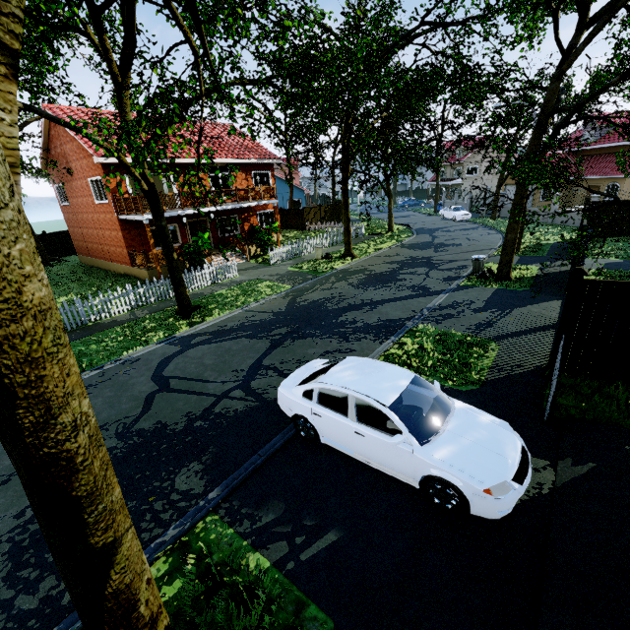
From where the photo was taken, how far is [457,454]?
4695 mm

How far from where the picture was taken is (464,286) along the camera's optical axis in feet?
48.1

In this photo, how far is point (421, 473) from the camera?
15.8 ft

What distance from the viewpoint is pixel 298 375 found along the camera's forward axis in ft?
23.0

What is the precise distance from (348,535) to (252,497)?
1762 millimetres

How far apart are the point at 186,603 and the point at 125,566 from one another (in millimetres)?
2518

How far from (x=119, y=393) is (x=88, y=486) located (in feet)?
25.5

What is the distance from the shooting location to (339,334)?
11.0 meters

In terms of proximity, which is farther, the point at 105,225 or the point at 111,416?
the point at 105,225

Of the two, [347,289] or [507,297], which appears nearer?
[507,297]

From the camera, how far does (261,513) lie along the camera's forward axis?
5129mm

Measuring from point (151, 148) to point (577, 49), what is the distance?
14761 millimetres

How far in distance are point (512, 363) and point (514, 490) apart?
4.89 metres

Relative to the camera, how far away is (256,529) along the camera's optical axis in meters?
4.89

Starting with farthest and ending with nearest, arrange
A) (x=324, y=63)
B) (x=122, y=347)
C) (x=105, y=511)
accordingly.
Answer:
(x=324, y=63)
(x=122, y=347)
(x=105, y=511)

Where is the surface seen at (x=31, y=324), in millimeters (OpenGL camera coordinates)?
(-1447, -48, -1604)

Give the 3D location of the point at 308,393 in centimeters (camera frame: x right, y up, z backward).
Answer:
(-13, -156, -627)

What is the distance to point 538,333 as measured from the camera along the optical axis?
9859 millimetres

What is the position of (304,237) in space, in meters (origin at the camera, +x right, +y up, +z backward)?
(-0.96, 7.18, -29.28)

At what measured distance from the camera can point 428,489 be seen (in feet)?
16.0

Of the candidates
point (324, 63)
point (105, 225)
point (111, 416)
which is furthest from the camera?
point (105, 225)

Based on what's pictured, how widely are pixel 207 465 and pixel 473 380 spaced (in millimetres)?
6447

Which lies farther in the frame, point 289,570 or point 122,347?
point 122,347
